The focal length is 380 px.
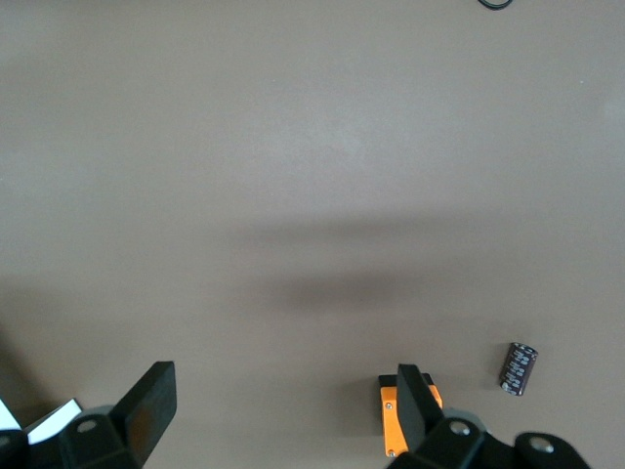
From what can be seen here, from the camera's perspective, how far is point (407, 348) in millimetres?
516

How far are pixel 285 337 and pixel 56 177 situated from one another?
0.385m

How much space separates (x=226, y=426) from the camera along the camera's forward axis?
21.90 inches

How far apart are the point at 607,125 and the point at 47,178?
72.8 cm

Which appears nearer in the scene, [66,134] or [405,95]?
[405,95]

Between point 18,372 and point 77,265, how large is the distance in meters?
0.203

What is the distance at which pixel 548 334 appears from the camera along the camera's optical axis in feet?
1.637

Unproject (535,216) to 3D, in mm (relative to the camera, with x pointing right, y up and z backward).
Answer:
(280, 25, -476)

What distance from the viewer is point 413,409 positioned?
0.401ft

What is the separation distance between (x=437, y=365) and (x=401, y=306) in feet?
0.327

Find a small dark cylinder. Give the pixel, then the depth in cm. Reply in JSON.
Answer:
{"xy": [520, 367], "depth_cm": 48.4}

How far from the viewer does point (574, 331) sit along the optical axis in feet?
1.628

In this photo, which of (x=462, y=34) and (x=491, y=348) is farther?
(x=491, y=348)

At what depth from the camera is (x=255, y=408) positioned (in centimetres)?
54.8

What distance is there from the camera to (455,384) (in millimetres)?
520

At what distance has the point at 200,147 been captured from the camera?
494 mm

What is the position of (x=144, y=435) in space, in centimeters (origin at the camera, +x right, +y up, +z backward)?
(-5.6, -6.5, -12.2)
